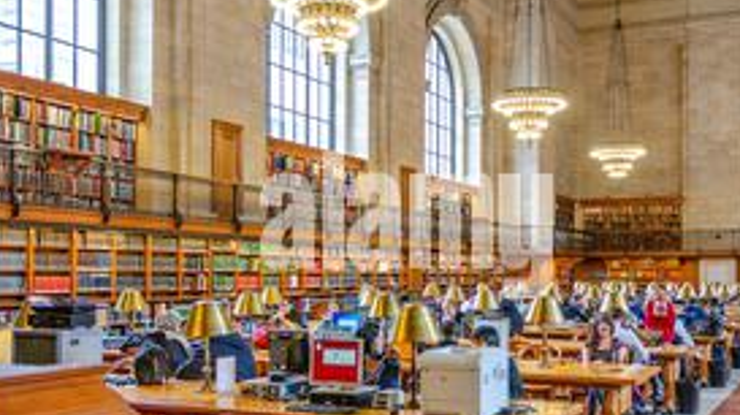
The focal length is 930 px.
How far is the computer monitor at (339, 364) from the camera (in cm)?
534.0
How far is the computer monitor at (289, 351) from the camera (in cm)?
626.2
